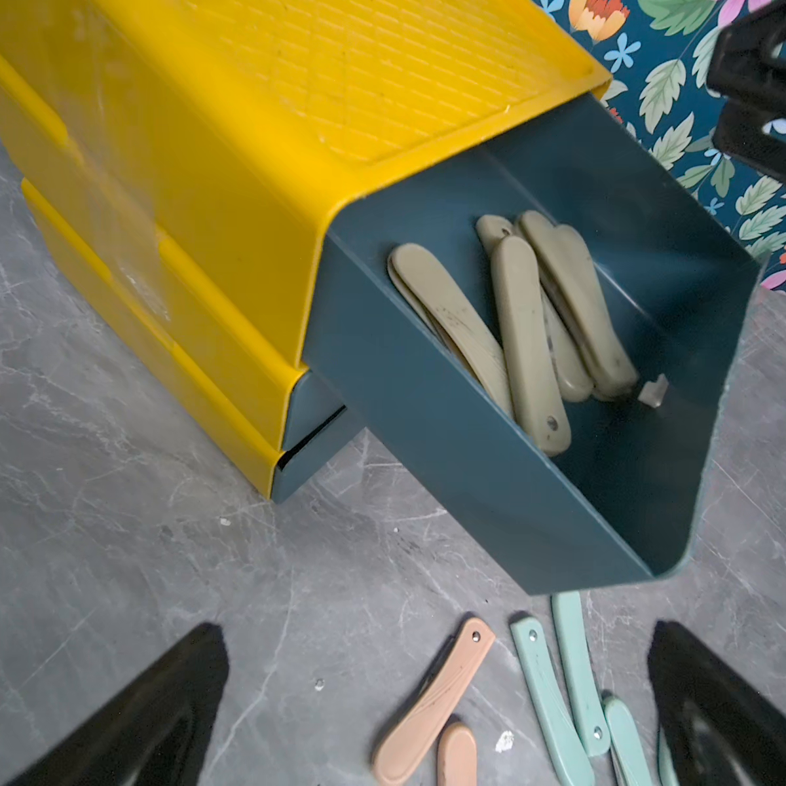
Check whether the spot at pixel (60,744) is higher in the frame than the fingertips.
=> No
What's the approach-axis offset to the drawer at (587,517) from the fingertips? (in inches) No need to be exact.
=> Around 1 inch
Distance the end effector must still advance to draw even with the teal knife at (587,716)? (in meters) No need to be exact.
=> Around 0.11 meters
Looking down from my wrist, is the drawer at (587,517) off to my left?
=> No
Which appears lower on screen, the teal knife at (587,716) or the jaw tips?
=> The teal knife at (587,716)
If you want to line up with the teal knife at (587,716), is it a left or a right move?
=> Right
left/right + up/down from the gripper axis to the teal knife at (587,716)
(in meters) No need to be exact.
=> Right by 0.09 meters / down by 0.22 meters
